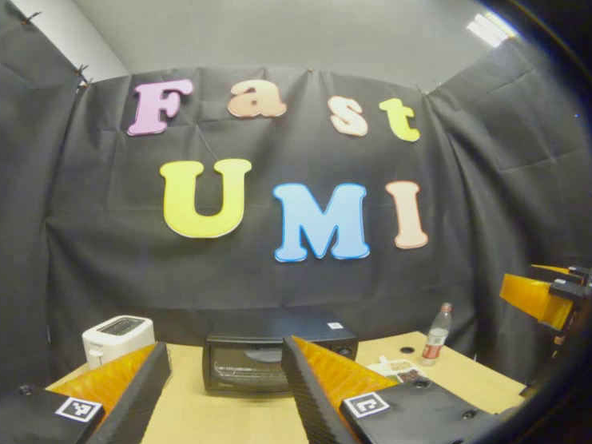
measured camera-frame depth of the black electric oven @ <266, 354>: 489 mm
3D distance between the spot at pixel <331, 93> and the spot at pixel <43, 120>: 1390 mm
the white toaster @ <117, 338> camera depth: 443 mm
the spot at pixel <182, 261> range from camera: 823 mm
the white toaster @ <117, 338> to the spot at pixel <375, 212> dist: 1024 mm
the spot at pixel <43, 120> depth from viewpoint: 599 mm
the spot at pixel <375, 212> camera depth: 1040 mm
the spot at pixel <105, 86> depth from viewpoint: 892 mm
